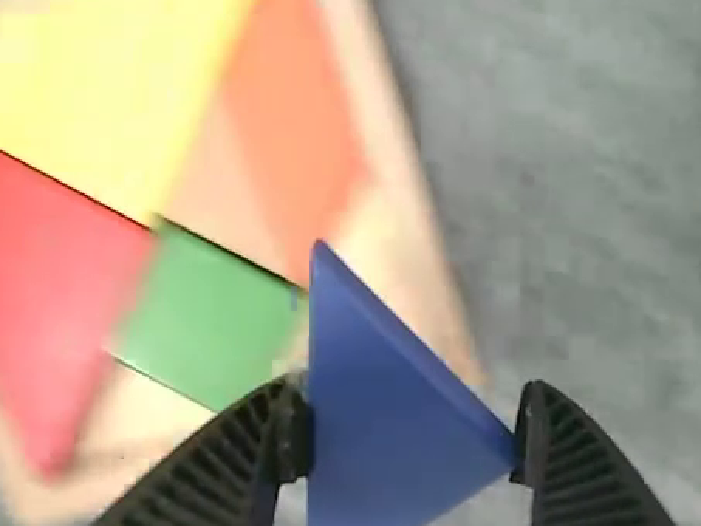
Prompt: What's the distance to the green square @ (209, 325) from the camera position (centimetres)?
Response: That's 16.6 centimetres.

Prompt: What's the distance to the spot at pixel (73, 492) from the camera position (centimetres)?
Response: That's 17.6 centimetres.

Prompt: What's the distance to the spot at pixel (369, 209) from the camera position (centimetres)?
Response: That's 16.3 centimetres.

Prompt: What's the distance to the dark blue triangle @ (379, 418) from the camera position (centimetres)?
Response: That's 12.0 centimetres.

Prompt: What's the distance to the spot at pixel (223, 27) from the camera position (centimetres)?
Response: That's 15.8 centimetres.

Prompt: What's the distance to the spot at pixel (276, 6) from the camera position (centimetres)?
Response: That's 15.7 centimetres.

